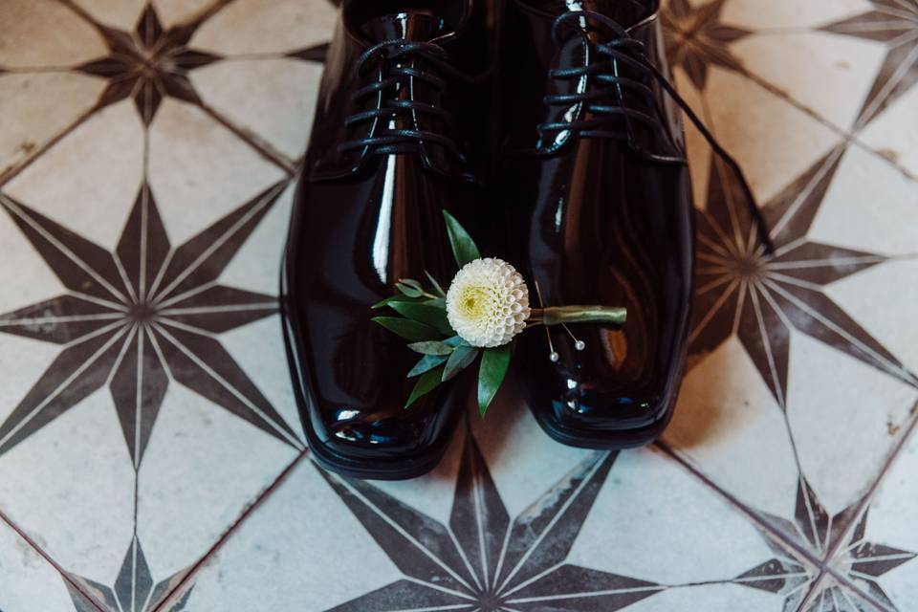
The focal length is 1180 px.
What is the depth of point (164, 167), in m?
0.808
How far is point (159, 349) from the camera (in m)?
0.764
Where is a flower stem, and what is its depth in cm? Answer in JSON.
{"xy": [579, 316], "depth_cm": 66.9}
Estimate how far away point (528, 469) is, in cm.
74.3
